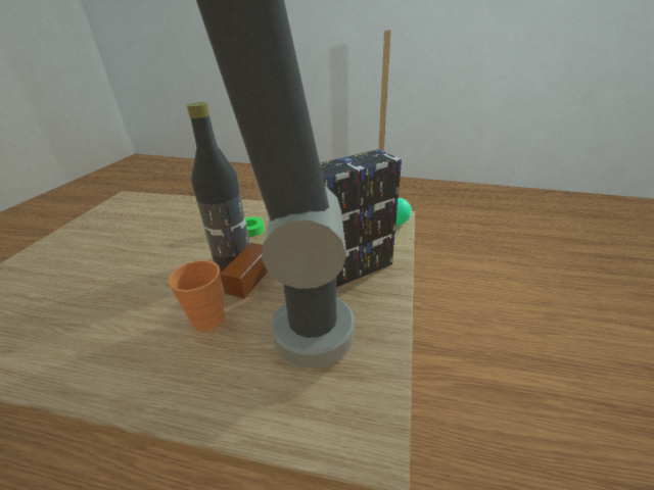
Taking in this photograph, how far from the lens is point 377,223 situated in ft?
1.913

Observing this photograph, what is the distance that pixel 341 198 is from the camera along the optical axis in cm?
51.9

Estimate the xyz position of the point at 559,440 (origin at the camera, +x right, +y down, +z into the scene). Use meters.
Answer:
(0.779, 0.655, 1.138)

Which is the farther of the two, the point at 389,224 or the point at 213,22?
the point at 389,224

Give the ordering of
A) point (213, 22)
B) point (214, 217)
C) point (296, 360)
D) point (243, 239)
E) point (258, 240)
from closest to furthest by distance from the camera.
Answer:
point (213, 22) < point (296, 360) < point (214, 217) < point (243, 239) < point (258, 240)

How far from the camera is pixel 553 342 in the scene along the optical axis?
4.831 feet

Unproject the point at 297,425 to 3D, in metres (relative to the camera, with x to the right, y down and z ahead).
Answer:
(-0.035, 0.215, 0.406)

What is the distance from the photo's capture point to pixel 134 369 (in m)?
0.481

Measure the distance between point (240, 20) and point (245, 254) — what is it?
414mm

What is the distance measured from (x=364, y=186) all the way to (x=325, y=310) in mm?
204

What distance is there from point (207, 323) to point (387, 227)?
1.108 ft

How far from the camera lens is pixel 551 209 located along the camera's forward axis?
8.017 feet

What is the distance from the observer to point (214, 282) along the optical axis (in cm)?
49.3

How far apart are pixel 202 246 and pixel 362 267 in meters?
0.357

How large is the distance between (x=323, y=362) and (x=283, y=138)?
0.301m

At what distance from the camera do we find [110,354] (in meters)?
0.503

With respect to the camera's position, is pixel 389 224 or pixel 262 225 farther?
pixel 262 225

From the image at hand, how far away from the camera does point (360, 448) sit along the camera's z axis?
15.00 inches

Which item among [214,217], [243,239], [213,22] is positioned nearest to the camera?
[213,22]

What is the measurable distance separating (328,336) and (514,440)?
3.484 feet

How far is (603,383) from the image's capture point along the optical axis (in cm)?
130.5

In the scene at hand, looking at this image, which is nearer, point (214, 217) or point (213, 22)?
point (213, 22)

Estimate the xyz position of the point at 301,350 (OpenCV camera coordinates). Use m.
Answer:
(-0.033, 0.141, 0.454)
